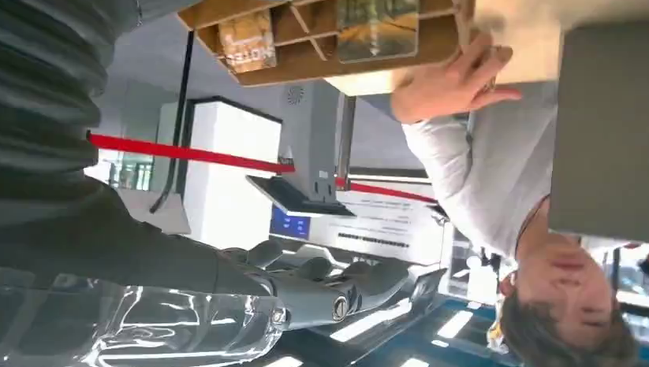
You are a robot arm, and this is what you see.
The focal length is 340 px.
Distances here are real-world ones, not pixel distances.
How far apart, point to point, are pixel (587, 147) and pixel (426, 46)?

Just about 241 millimetres.

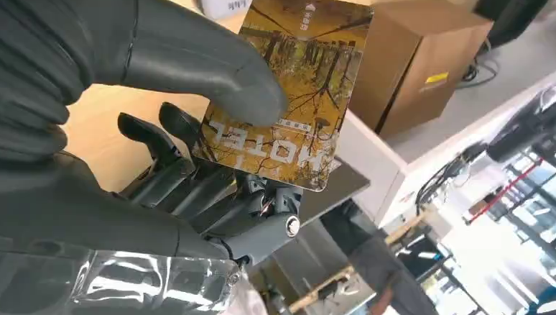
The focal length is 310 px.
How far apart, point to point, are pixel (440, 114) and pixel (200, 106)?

Just about 564 millimetres.

